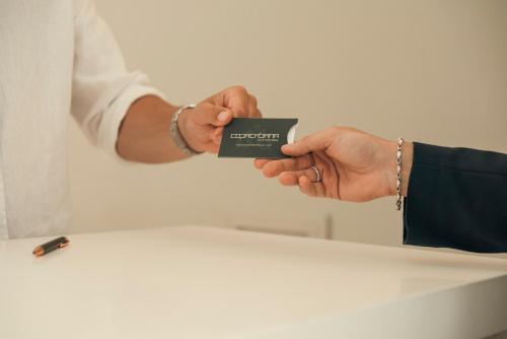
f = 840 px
(1) I'd like the real length of the black business card at (x=257, y=137), please. In centimetres, please. No need to be exact.
Solution: 9
(2) Longest side of the silver bracelet at (x=399, y=173) — how long? In centimetres, please. No need to be exact.
Solution: 8
(3) Roughly how far is the silver bracelet at (x=399, y=173) from the black business card at (x=257, y=137) in the actual scene? In centimetres, please. No need to be exact.
Solution: 17
